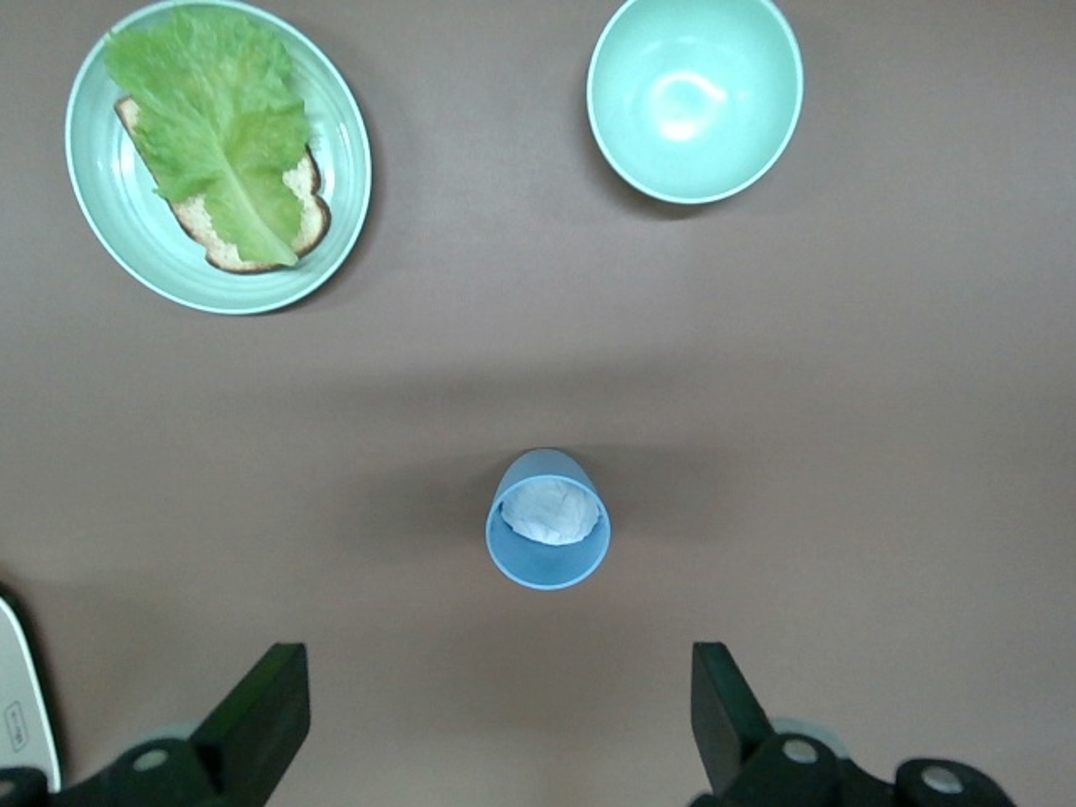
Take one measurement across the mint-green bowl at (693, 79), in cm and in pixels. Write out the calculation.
Actual size ≈ 13.6 cm
Opposite edges: (587, 101), (801, 101)
Size in the image = 801 − 587 = 214 px
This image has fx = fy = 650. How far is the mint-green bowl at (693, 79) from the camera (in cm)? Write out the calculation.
Distance = focal length × actual size ÷ size in the image = 650 × 13.6 ÷ 214 = 41.3 cm
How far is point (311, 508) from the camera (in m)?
0.515
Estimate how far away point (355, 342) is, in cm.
48.7
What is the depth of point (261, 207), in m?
0.422
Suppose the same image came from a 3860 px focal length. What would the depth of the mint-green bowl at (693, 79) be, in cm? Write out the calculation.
Distance = focal length × actual size ÷ size in the image = 3860 × 13.6 ÷ 214 = 245.3 cm
